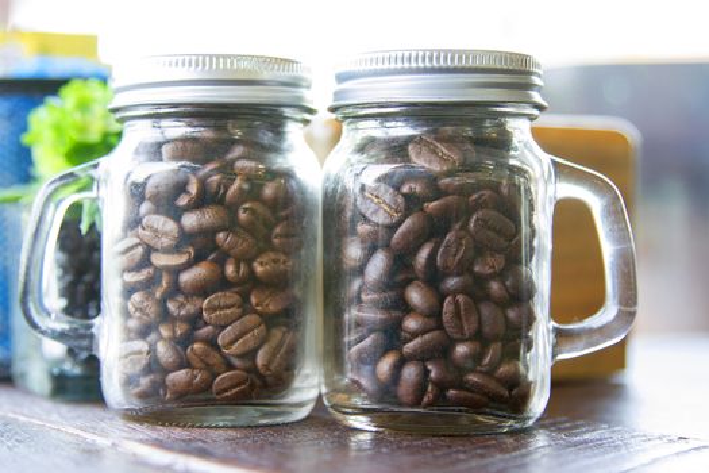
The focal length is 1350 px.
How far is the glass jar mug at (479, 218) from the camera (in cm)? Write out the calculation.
Edges: (479, 49), (479, 433)
Real size ~ 8.6 cm
Size in the image = 433 - 49 = 384 px
Depth = focal length * real size / size in the image = 1350 * 8.6 / 384 = 30.2 cm
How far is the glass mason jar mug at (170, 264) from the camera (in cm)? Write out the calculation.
Edges: (170, 55), (170, 425)
Real size ~ 8.5 cm
Size in the image = 425 - 55 = 370 px
Depth = focal length * real size / size in the image = 1350 * 8.5 / 370 = 31.0 cm
